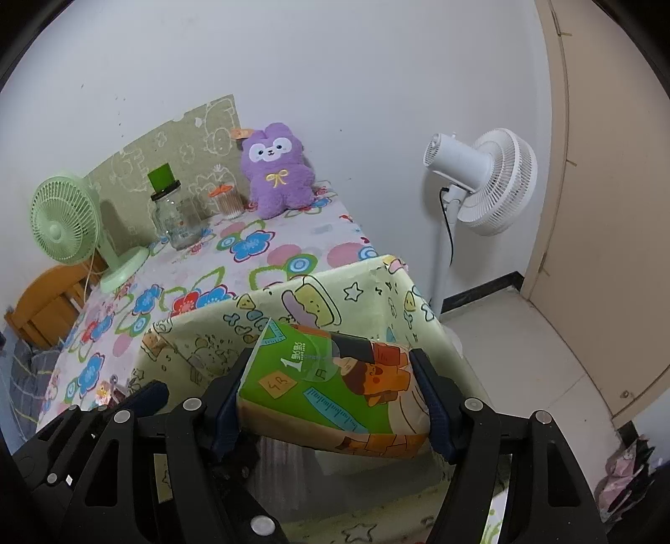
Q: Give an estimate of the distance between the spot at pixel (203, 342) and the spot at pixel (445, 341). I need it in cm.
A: 16.6 cm
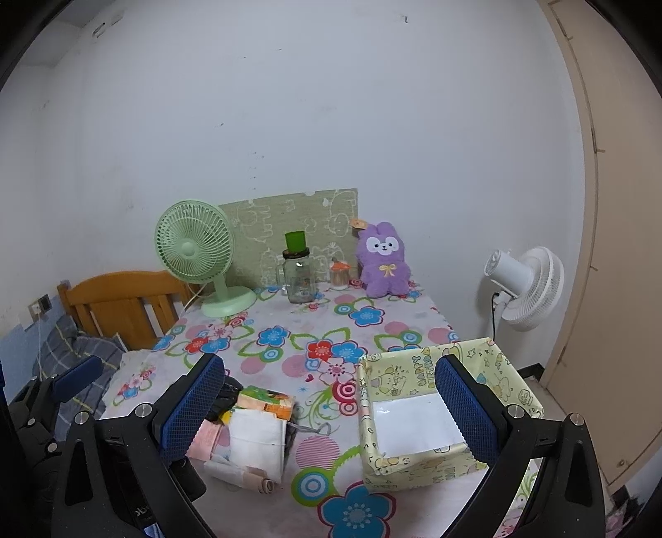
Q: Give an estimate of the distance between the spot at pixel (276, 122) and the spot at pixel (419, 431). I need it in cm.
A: 79.9 cm
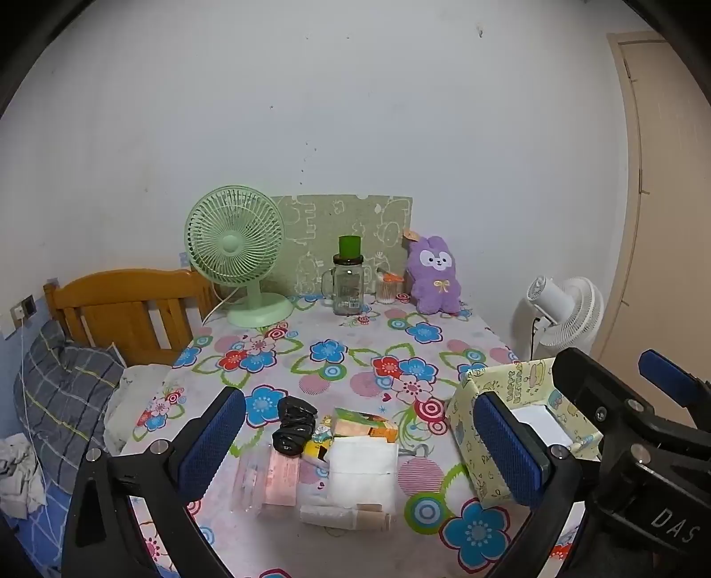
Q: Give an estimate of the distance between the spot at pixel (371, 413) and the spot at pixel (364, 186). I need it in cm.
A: 56.5 cm
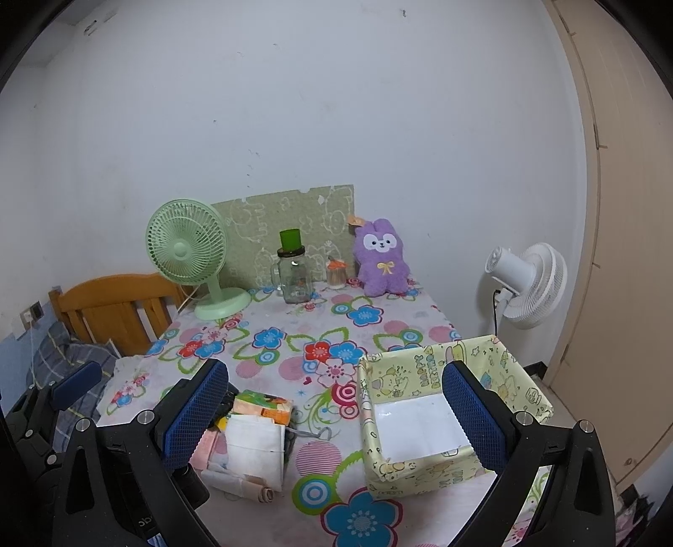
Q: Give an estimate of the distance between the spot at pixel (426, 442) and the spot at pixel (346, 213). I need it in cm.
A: 62.5 cm
